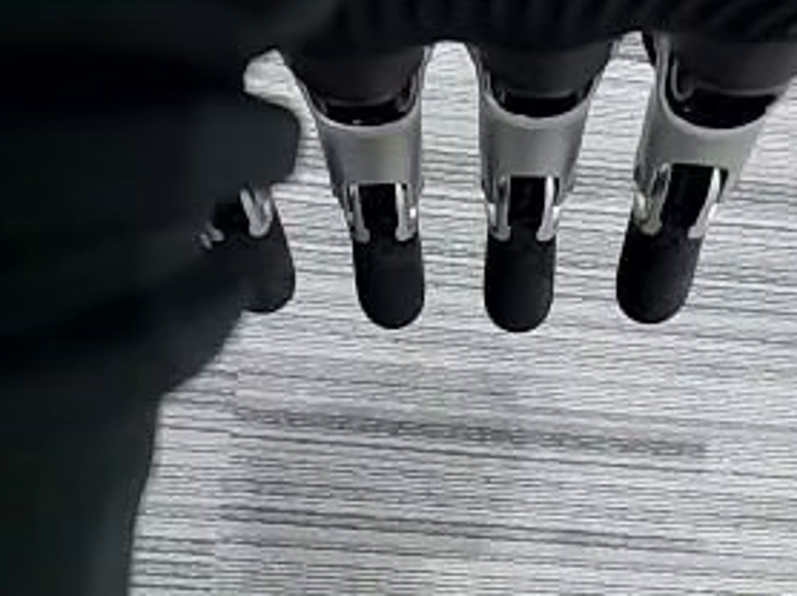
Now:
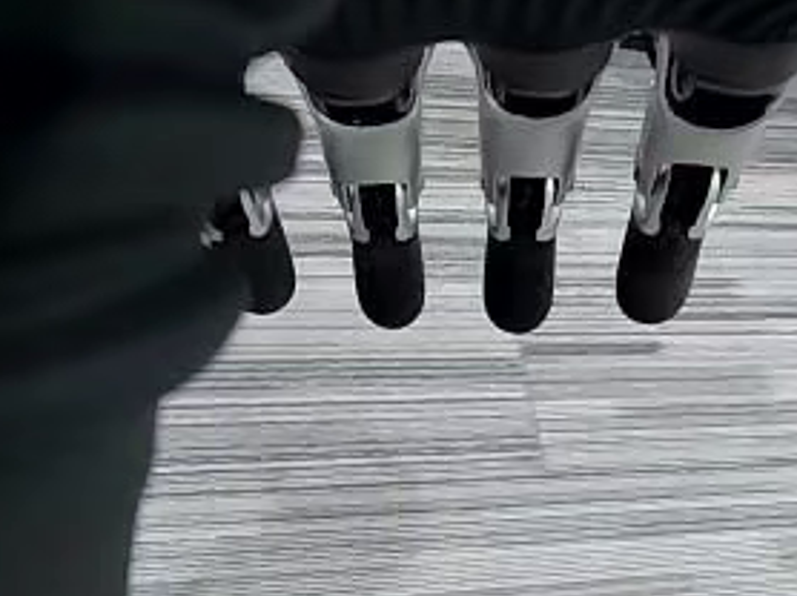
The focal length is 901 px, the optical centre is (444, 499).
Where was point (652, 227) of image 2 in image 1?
on the gripper
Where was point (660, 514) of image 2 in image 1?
out of view
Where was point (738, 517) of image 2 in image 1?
out of view
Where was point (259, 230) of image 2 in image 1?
on the gripper
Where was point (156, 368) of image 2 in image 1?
on the gripper
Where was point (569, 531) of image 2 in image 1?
out of view
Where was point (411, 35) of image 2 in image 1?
on the gripper
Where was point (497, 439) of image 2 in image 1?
out of view
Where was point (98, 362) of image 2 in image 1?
on the gripper
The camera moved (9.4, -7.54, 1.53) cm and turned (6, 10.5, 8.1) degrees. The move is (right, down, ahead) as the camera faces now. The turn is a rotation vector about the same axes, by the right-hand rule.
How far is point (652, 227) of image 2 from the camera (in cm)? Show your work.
Same point in image 1: it moves with the camera, so can't triangulate
Depth ≈ 16.1 cm
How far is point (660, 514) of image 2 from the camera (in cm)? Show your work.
Same point in image 1: out of view, so can't triangulate
Depth ≈ 71.5 cm
